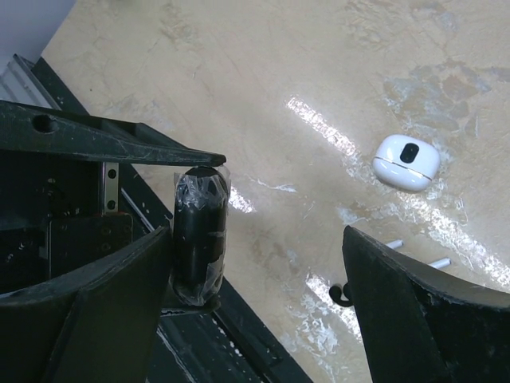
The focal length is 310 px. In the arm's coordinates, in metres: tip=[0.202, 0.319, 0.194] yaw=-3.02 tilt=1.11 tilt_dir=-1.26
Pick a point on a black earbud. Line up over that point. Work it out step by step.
Black earbud: pixel (341, 295)
Where the gripper would land: (325, 246)
Error right in the picture: about 0.014 m
Error up in the picture: about -0.046 m
Picture right, in the arm's axes = (cos(yaw), sin(yaw)) = (cos(-3.02), sin(-3.02)) = (-0.993, -0.121)
Picture up, in the arm's axes = (-sin(yaw), cos(yaw)) = (0.121, -0.993)
Move = error right * picture right + error up * picture up = 0.014 * (-0.993, -0.121) + (-0.046) * (0.121, -0.993) = (-0.019, 0.044) m
Target = tip + move = (0.202, 0.319) + (-0.019, 0.044) = (0.183, 0.363) m
Distance to move = sqrt((-0.019)^2 + 0.044^2) = 0.048 m
Lined up before moving (within 0.02 m)? 0.048 >= 0.02, so no
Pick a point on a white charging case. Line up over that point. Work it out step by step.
White charging case: pixel (406, 162)
Where the gripper would land: (325, 246)
Error right in the picture: about 0.079 m
Error up in the picture: about 0.071 m
Picture right, in the arm's axes = (cos(yaw), sin(yaw)) = (cos(-3.02), sin(-3.02)) = (-0.993, -0.121)
Picture up, in the arm's axes = (-sin(yaw), cos(yaw)) = (0.121, -0.993)
Move = error right * picture right + error up * picture up = 0.079 * (-0.993, -0.121) + 0.071 * (0.121, -0.993) = (-0.070, -0.080) m
Target = tip + move = (0.202, 0.319) + (-0.070, -0.080) = (0.132, 0.239) m
Distance to move = sqrt((-0.070)^2 + (-0.080)^2) = 0.106 m
Lined up before moving (within 0.02 m)? 0.106 >= 0.02, so no
